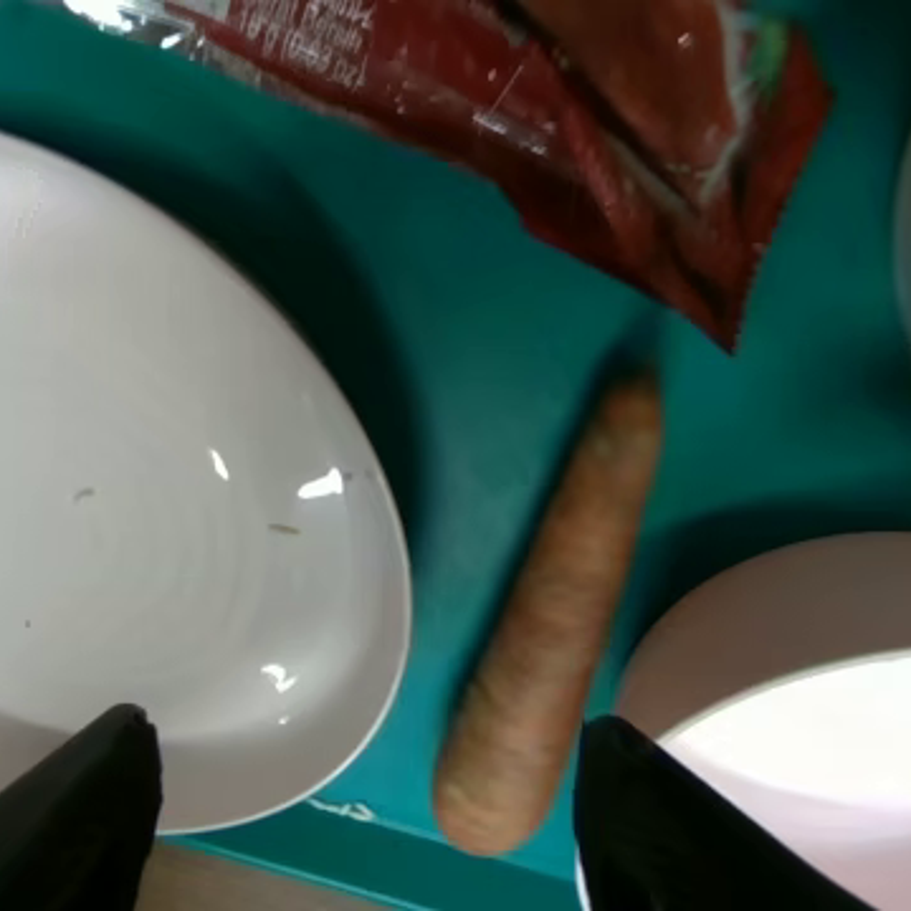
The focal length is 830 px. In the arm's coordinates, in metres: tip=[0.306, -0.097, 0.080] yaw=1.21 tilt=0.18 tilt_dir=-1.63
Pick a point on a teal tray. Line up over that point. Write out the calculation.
Teal tray: at (459, 325)
Spot straight below the gripper: (437, 426)
Gap right in the picture ≈ 0.002 m
Gap up in the picture ≈ 0.022 m
Picture right, in the arm's axes = (cos(yaw), sin(yaw)) = (cos(1.21), sin(1.21)) = (0.353, 0.936)
Picture up, in the arm's axes = (-sin(yaw), cos(yaw)) = (-0.936, 0.353)
Move = gap right · picture right + gap up · picture up = 0.002 · (0.353, 0.936) + 0.022 · (-0.936, 0.353) = (-0.020, 0.010) m
Goal = tip + move = (0.306, -0.097) + (-0.020, 0.010) = (0.286, -0.087) m
Length of the move = √((-0.020)² + 0.010²) = 0.022 m
Lined up to begin with (within 0.02 m)? 0.022 ≥ 0.02, so no
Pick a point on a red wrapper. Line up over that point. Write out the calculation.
Red wrapper: at (633, 110)
Spot straight below the gripper: (437, 426)
Gap right in the picture ≈ 0.026 m
Gap up in the picture ≈ 0.063 m
Picture right, in the arm's axes = (cos(yaw), sin(yaw)) = (cos(1.21), sin(1.21)) = (0.353, 0.936)
Picture up, in the arm's axes = (-sin(yaw), cos(yaw)) = (-0.936, 0.353)
Move = gap right · picture right + gap up · picture up = 0.026 · (0.353, 0.936) + 0.063 · (-0.936, 0.353) = (-0.050, 0.047) m
Goal = tip + move = (0.306, -0.097) + (-0.050, 0.047) = (0.256, -0.050) m
Length of the move = √((-0.050)² + 0.047²) = 0.069 m
Lined up to begin with (within 0.02 m)? 0.069 ≥ 0.02, so no
